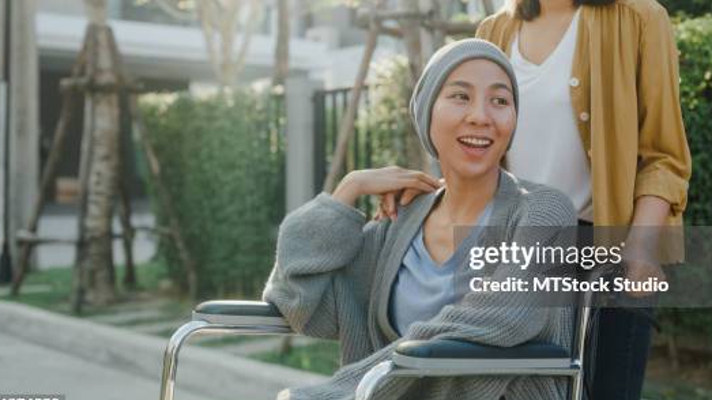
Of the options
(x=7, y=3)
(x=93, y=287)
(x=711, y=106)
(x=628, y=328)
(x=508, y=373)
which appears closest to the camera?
(x=508, y=373)

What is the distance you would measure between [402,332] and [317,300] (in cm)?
22

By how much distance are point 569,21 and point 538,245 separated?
607mm

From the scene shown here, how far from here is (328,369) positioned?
5499mm

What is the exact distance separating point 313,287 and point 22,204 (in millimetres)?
7675

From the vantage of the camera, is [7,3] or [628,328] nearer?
[628,328]

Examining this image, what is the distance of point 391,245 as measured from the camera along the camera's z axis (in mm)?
2496

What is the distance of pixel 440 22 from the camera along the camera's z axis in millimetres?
5400

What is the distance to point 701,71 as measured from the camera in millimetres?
4760

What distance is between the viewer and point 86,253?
766cm

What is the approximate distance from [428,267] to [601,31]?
0.67 m

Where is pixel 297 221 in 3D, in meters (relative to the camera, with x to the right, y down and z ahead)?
(-0.14, 0.05, 2.49)

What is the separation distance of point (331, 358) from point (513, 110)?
3.74 metres

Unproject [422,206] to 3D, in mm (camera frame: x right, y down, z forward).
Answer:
(164, 15, 2495)

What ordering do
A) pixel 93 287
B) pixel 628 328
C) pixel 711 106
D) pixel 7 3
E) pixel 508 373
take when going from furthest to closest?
pixel 7 3
pixel 93 287
pixel 711 106
pixel 628 328
pixel 508 373

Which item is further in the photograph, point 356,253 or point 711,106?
point 711,106

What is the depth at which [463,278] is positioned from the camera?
227 centimetres

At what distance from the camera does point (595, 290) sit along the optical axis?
2109 mm

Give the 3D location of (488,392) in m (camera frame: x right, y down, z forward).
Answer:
(0.26, 0.38, 2.00)

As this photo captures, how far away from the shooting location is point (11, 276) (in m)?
9.26

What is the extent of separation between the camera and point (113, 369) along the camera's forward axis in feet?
20.4

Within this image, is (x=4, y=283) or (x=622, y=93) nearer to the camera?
(x=622, y=93)

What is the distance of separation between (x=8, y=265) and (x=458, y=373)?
8.05m
